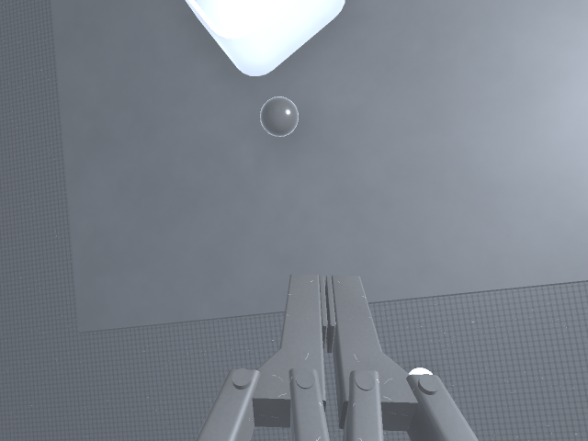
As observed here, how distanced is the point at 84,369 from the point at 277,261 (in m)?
1.28

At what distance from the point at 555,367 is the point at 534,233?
3.222 ft

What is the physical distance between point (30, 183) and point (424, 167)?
61.10 inches

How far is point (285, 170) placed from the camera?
16.19 inches

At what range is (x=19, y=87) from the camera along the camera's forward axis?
142.4 centimetres

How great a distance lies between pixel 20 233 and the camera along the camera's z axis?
138.9 centimetres

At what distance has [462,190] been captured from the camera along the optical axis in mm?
379

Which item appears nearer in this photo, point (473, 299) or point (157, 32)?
point (157, 32)

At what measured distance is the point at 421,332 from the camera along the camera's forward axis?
1.13 metres

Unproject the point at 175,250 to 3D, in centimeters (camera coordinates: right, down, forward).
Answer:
(-14.4, 3.6, 42.8)

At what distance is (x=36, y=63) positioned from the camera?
141.8 centimetres

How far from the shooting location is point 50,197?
1.38m

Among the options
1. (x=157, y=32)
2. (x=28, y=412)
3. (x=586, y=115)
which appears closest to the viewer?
(x=586, y=115)

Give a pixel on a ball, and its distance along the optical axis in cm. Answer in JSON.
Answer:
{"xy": [279, 116], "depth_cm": 37.3}

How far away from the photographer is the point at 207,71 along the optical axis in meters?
0.43

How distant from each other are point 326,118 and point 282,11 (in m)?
0.12

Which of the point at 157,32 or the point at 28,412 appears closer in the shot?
the point at 157,32

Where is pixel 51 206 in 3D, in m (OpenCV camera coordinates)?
(-0.938, -0.055, 1.373)
